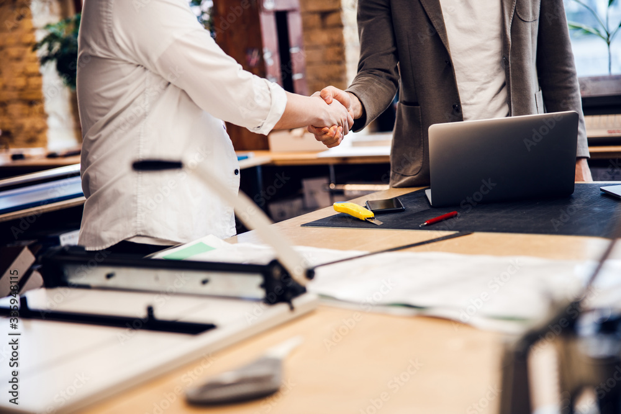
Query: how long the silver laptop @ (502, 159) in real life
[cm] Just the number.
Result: 31
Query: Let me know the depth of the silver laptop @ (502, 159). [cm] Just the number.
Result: 178
